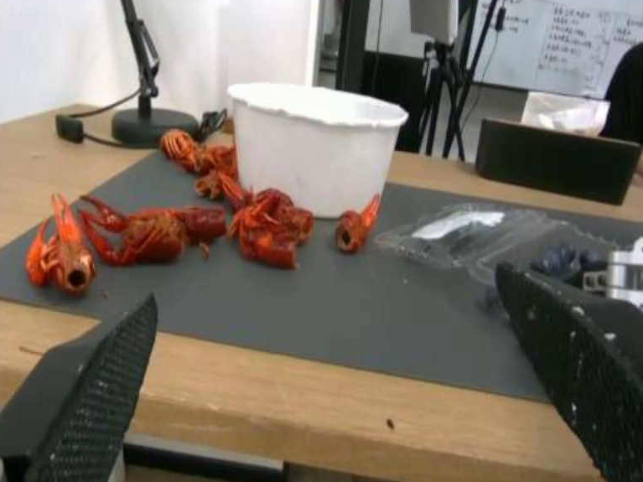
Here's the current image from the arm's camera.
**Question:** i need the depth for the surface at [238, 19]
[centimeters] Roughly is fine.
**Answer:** In camera coordinates, the surface at [238, 19] has a depth of 77 centimeters.

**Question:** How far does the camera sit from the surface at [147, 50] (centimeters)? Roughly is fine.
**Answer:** The depth of the surface at [147, 50] is 70 centimeters.

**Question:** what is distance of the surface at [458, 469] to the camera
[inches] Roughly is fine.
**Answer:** The camera is separated from the surface at [458, 469] by 9 inches.

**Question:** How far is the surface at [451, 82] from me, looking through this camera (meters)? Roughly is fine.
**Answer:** In camera coordinates, the surface at [451, 82] has a depth of 2.05 meters.

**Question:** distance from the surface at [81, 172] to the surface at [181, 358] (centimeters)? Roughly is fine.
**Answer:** The estimated distance from the surface at [181, 358] to the surface at [81, 172] is 37 centimeters.

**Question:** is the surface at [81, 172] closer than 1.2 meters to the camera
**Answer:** yes

